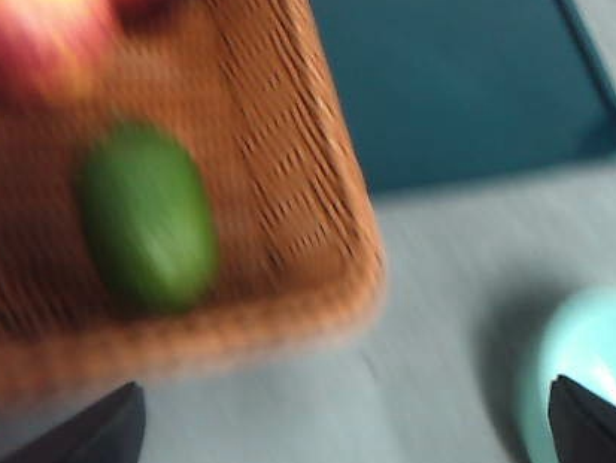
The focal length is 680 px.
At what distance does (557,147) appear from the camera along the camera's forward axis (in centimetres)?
44.6

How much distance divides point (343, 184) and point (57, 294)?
0.440ft

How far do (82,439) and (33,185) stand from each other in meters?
0.24

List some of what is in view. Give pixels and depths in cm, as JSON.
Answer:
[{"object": "wicker basket", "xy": [308, 173], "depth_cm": 32.2}, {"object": "avocado", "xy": [146, 215], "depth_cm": 27.5}]

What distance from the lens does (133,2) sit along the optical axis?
320 millimetres

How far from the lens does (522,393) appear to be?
0.35 m

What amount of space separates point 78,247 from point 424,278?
0.591 ft

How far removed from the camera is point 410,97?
420 millimetres

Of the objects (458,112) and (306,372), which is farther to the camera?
(458,112)

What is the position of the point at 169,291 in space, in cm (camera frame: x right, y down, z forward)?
(-5.6, 2.4, 27.7)

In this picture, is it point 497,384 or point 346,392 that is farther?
point 497,384

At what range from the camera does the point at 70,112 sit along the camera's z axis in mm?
334

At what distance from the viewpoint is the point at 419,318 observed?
36.4cm

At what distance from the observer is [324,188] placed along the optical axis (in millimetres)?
314

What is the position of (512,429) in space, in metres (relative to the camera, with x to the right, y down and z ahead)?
(0.109, 0.106, 0.357)

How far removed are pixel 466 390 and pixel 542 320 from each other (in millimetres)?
71

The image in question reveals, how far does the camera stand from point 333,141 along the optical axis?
312 mm

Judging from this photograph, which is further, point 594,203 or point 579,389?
point 594,203
